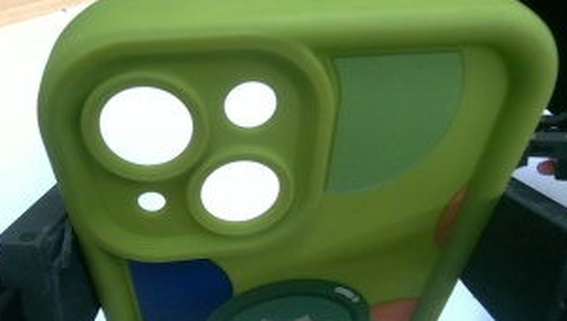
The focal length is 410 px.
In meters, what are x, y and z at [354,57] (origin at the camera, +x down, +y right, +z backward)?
(-0.013, 0.009, -0.054)

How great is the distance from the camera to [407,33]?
5.4cm

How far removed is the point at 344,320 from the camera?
0.276ft

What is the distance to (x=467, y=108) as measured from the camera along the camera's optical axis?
6.2cm

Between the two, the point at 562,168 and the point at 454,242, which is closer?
the point at 454,242

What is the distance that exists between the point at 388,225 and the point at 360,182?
0.038ft

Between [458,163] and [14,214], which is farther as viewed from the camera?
[14,214]

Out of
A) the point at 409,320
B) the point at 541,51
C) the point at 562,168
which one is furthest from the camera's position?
the point at 562,168

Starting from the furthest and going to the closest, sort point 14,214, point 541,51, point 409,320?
point 14,214 > point 409,320 > point 541,51

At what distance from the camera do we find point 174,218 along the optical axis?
61mm

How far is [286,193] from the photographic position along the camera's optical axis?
6.1cm

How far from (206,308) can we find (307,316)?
20mm

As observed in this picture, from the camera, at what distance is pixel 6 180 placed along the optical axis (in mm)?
250

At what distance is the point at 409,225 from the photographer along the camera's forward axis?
0.238 feet

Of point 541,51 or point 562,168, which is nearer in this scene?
point 541,51

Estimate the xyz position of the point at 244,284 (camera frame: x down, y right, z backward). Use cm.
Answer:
(2.2, -0.7, -7.2)

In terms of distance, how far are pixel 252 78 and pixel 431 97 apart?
25 millimetres

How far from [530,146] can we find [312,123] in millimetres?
353

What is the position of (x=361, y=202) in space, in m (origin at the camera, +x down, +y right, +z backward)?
(0.007, 0.012, -0.067)

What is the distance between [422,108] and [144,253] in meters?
0.046

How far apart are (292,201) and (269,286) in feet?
0.067

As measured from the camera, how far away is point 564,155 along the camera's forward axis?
34.6 centimetres

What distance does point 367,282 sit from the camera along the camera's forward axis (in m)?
0.079
